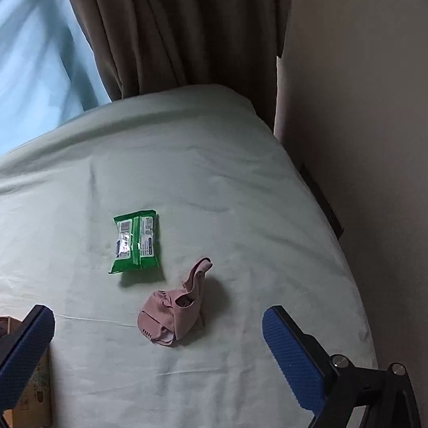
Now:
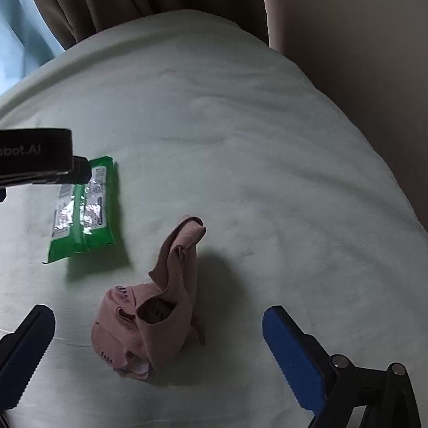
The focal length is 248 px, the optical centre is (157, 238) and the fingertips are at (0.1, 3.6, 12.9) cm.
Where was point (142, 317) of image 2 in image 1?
[176, 305]
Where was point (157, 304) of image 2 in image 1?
[184, 299]
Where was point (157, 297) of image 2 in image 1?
[185, 295]
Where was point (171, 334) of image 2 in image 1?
[189, 317]
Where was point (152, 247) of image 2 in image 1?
[179, 271]
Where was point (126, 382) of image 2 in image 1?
[156, 347]
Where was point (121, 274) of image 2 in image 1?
[158, 285]
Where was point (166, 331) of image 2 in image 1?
[187, 314]
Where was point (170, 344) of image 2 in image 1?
[187, 323]
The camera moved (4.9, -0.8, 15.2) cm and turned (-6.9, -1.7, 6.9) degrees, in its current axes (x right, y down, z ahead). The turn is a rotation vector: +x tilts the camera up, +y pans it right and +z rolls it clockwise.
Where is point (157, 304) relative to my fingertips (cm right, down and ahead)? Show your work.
In image 1: (184, 299)
Lens distortion: small
With the camera's turn undone = (184, 299) rotated by (6.9, 1.7, -6.9) degrees = (196, 264)
Shift in y = 264 - 304 = -40 px
Pixels from centre = 264 - 238 = 26 px
Depth = (focal length * move down - pixels from centre * move ahead) / shift = (248 * (-0.8) - 26 * 15.2) / (-40) = (-198.4 - 395.2) / (-40) = -593.6 / (-40) = 14.8 cm
Right of the camera ~ 0.0 cm
Down from the camera ~ 4.1 cm
Offset = (right, down, depth) - fingertips = (0.0, 4.1, 14.8) - (0.1, 3.6, 12.9) = (-0.1, 0.5, 1.9) cm
Between the fingers? no
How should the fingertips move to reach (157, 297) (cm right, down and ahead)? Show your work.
In image 1: (185, 295)
Lens distortion: small
With the camera's turn undone = (185, 295) rotated by (6.9, 1.7, -6.9) degrees = (197, 260)
Shift in x = 197 - 157 = 40 px
Pixels from centre = 197 - 157 = 40 px
Depth = (focal length * move right - pixels from centre * move ahead) / shift = (248 * 4.9 - 40 * 15.2) / 40 = (1215.2 - 608) / 40 = 607.2 / 40 = 15.2 cm
Right of the camera = (x - centre x) * depth / focal length = (157 - 157) * 15.2 / 248 = 0.0 cm
Down from the camera = (y - centre y) * depth / focal length = (297 - 238) * 15.2 / 248 = 3.6 cm
Offset = (right, down, depth) - fingertips = (0.0, 3.6, 15.2) - (0.1, 3.6, 12.9) = (-0.1, 0.0, 2.3) cm
Between the fingers? no
